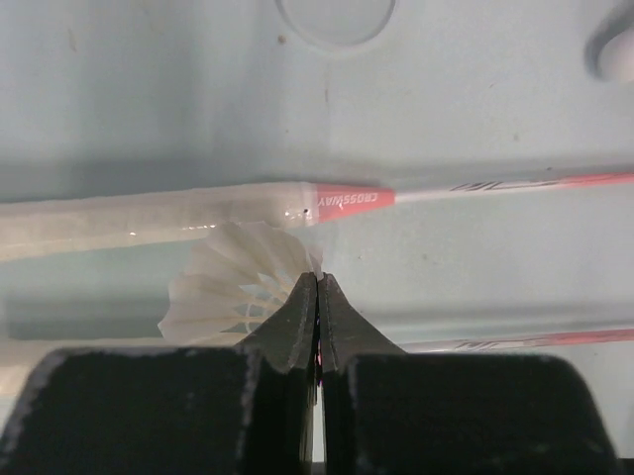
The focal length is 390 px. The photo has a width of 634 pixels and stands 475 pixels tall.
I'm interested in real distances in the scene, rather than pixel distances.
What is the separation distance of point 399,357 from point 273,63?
20.1 cm

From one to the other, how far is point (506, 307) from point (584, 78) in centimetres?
14.2

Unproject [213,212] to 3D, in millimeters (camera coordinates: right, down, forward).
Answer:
(-53, -14, 191)

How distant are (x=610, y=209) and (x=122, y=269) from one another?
290mm

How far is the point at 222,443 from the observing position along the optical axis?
30mm

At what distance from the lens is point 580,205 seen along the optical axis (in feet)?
0.765

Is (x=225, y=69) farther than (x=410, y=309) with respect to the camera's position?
No

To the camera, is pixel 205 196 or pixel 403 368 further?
pixel 205 196

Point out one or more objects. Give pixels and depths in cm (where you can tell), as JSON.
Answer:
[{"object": "table", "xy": [446, 108], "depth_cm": 21.7}, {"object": "shuttlecock", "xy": [238, 282]}]

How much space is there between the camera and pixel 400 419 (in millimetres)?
31

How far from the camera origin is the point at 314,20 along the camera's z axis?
7.96 inches

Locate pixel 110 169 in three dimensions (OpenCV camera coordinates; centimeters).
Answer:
(-11.1, -3.7, 20.2)

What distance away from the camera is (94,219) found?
184mm

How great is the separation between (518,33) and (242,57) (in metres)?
0.154

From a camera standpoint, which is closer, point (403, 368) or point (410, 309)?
point (403, 368)

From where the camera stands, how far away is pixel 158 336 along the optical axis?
21.3 centimetres

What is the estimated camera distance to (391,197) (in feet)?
0.681

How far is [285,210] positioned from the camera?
0.639ft
